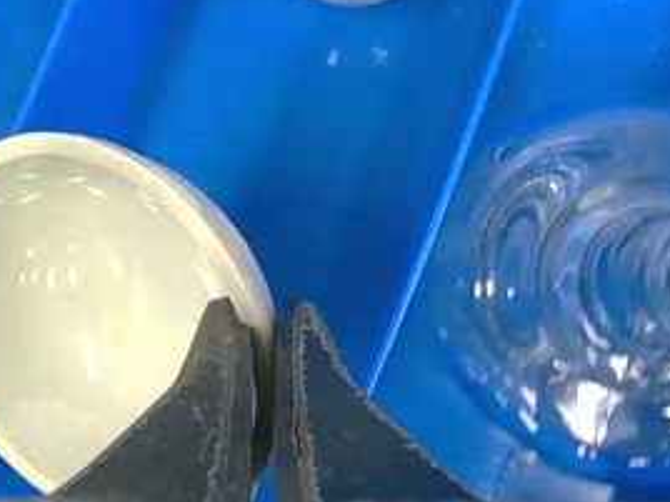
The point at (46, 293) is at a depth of 16 cm.
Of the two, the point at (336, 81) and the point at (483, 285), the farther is the point at (336, 81).
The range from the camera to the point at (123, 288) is 16 cm.
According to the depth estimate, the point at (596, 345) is 18 cm from the camera.
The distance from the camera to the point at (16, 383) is 16 cm.
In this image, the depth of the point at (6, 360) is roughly 16 cm.
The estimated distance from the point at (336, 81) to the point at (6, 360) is 12 cm.
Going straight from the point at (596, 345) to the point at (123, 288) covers 9 cm.
